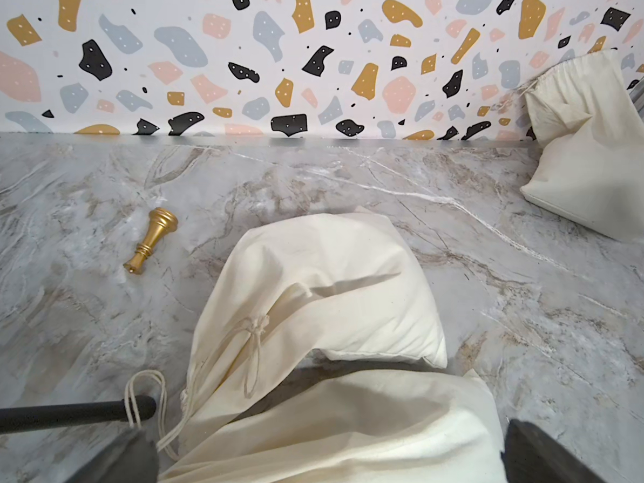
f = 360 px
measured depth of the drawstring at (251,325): 10.9 inches
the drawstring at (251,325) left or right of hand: left
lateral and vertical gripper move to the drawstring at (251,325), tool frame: left 2.4 inches; down 3.6 inches
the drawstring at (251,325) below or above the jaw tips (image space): above
